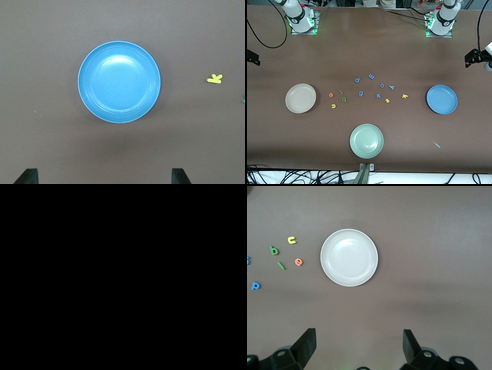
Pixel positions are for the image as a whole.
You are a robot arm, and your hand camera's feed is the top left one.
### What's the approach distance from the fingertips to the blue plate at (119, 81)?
Roughly 39.6 centimeters.

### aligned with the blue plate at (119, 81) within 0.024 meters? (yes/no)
No.

